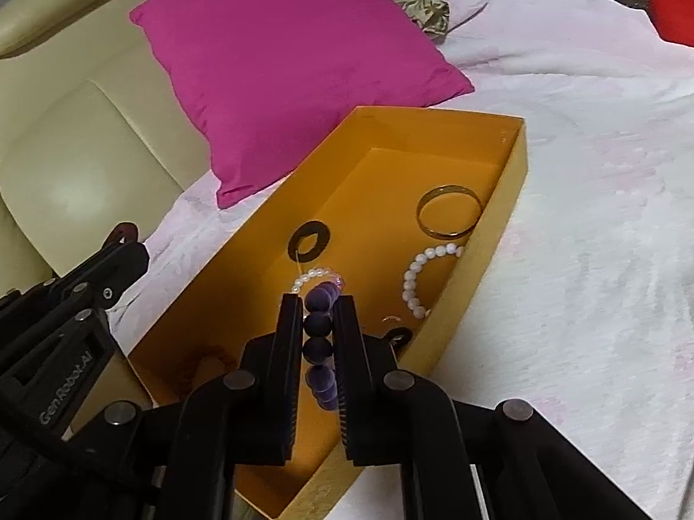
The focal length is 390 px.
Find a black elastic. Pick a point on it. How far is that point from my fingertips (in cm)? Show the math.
Where the fingertips would meet: at (315, 310), depth ≈ 12.9 cm
Black elastic: at (314, 228), depth ≈ 38.5 cm
Forward = object depth − fingertip depth = 38.5 − 12.9 = 25.6 cm
Right of the fingertips ≈ 0.1 cm
Down from the fingertips ≈ -1.3 cm
Distance = √(forward² + right² + down²) = √(25.6² + 0.1² + (-1.3)²) = 25.6 cm
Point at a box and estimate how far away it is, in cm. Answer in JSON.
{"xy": [363, 183], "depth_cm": 42.3}
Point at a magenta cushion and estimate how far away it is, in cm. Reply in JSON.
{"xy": [272, 46], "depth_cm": 46.8}
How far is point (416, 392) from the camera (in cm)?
7.2
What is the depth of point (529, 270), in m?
0.267
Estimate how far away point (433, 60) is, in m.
0.507
